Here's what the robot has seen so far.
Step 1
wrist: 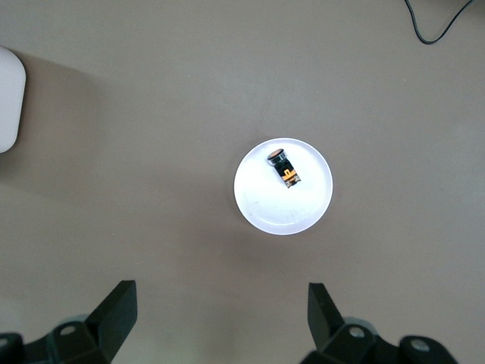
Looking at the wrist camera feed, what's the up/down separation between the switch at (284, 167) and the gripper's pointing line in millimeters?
up by 44

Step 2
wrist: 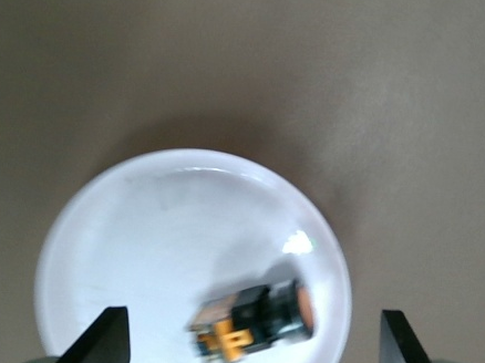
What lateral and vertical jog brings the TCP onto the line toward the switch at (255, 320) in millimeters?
left by 6; down by 34

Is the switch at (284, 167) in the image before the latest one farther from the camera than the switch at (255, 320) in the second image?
Yes

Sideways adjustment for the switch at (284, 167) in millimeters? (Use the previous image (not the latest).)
right by 88

